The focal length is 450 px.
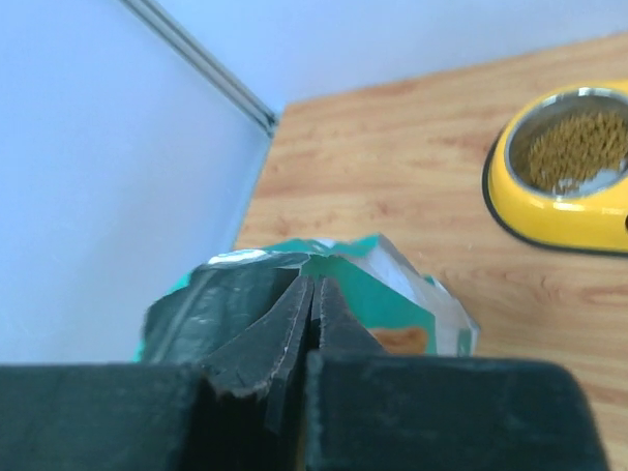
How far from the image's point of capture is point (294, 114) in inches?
33.91

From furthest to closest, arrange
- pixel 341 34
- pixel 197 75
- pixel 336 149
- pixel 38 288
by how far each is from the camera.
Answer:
pixel 197 75
pixel 336 149
pixel 341 34
pixel 38 288

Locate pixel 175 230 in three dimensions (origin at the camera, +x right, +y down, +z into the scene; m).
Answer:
(-0.245, -0.009, 0.795)

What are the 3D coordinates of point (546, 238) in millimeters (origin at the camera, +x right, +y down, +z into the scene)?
(253, 3, 471)

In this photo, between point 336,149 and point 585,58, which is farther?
point 336,149

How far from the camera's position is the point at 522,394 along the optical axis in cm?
3.2

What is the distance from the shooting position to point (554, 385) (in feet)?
0.108

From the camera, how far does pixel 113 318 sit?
714 millimetres

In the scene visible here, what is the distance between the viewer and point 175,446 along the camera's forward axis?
3.5 centimetres

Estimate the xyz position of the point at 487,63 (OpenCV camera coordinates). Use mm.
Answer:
(253, -250, 635)

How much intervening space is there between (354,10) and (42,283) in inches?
23.15

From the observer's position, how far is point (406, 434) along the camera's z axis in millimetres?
31

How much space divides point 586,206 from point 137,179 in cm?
64.4

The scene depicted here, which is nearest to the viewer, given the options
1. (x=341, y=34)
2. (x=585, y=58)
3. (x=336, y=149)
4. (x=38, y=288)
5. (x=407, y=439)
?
(x=407, y=439)

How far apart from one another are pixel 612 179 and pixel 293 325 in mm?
488

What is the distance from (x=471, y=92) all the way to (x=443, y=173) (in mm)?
134

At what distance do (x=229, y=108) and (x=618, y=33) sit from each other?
2.116 ft

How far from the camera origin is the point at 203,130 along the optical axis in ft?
2.742

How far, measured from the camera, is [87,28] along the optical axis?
0.672 m

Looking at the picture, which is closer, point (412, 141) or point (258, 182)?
point (412, 141)

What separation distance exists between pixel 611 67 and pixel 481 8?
0.574 feet

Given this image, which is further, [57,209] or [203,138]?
[203,138]

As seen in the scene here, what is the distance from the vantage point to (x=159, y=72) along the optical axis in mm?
763
